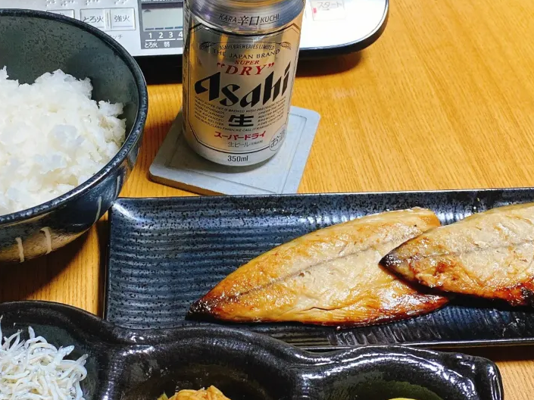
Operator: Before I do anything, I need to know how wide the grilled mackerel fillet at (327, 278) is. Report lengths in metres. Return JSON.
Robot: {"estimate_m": 0.052}
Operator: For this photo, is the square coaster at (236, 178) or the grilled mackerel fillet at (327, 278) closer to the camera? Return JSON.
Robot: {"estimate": "grilled mackerel fillet"}
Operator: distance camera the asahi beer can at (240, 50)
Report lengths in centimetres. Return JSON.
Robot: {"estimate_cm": 56.6}
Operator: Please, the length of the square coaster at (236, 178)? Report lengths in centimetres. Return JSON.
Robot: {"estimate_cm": 10.2}
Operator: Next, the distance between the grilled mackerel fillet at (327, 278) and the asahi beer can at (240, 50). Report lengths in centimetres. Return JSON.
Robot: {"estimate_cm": 13.5}
